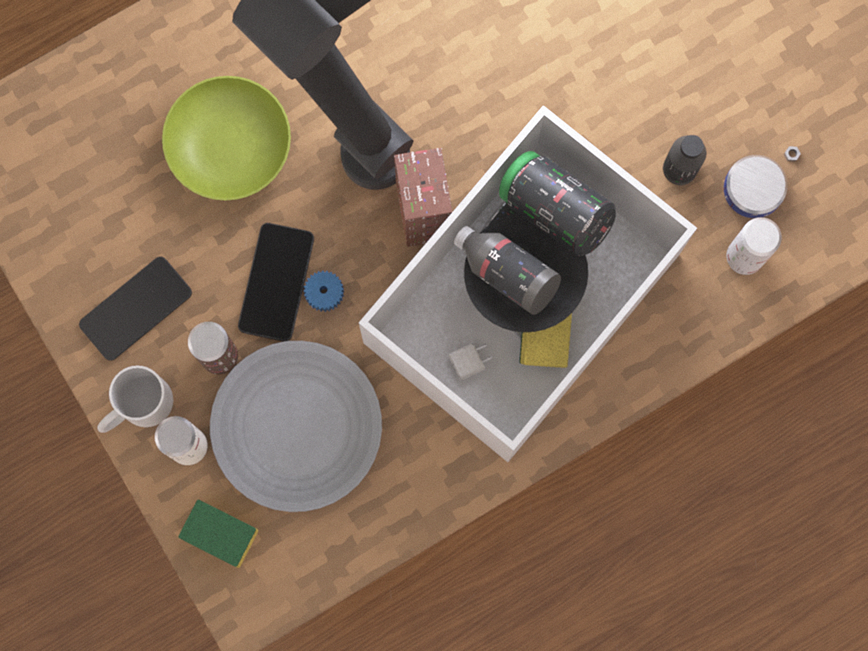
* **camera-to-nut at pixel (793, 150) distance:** 253 cm.
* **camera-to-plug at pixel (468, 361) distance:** 246 cm.
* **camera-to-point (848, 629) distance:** 318 cm.
